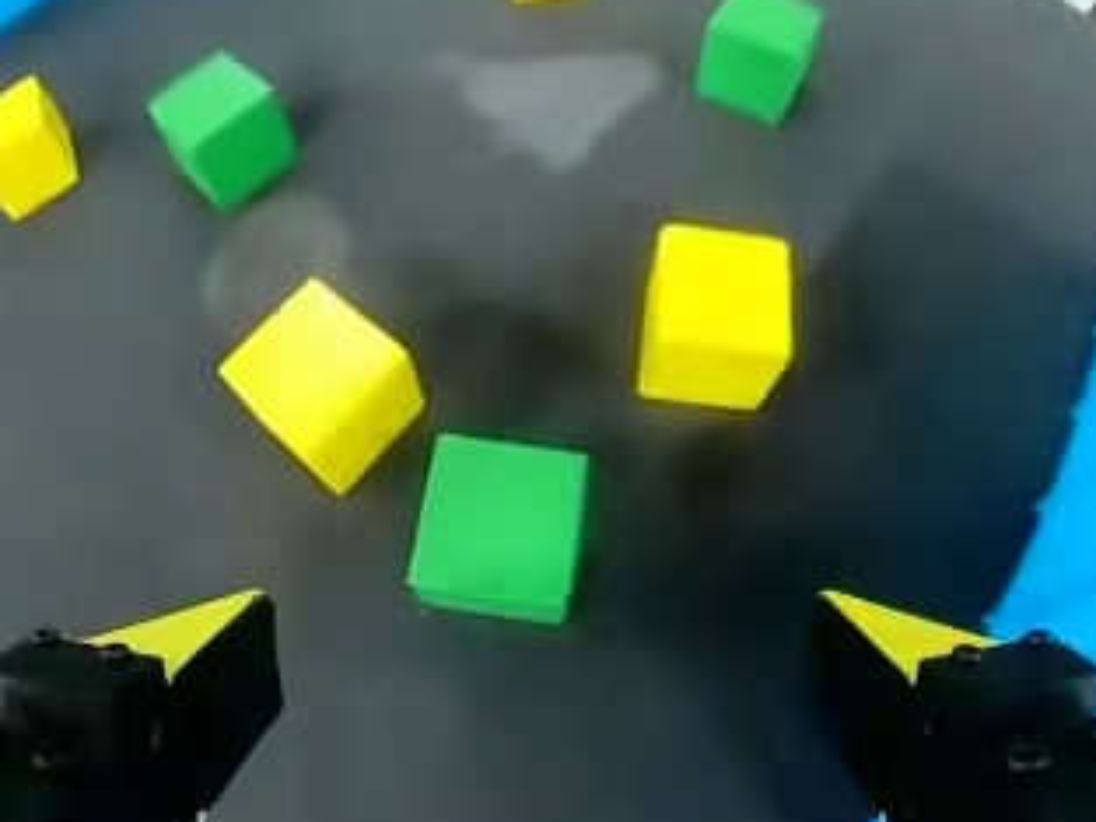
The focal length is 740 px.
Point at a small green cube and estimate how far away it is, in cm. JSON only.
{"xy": [761, 40], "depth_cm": 20.2}
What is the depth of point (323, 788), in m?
0.131
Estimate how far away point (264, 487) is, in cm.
16.3
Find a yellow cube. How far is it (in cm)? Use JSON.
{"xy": [316, 372], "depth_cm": 14.4}
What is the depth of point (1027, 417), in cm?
17.6
